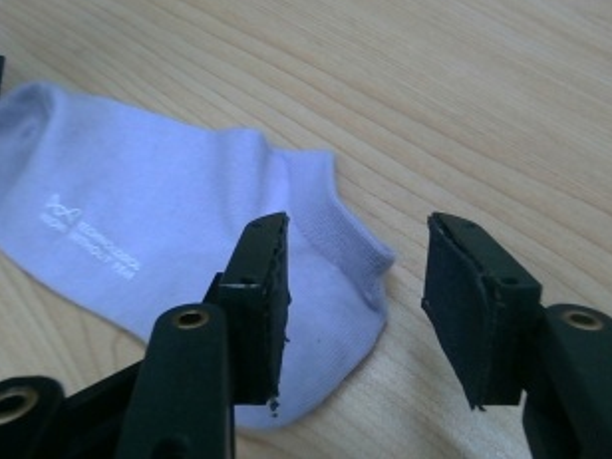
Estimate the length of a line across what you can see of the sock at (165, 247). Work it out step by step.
Real span ~ 7.9 cm
Edge pixels: (114, 320), (250, 129)
Span in pixels = sqrt((250 - 114)**2 + (320 - 129)**2) = 234 px
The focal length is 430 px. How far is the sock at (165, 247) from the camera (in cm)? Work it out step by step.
Depth = focal length * real span / span in pixels = 430 * 7.9 / 234 = 14.5 cm
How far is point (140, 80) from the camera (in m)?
0.20
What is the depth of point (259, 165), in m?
0.15
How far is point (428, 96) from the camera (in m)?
0.18
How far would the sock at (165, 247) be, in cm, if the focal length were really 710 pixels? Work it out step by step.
Depth = focal length * real span / span in pixels = 710 * 7.9 / 234 = 24.0 cm
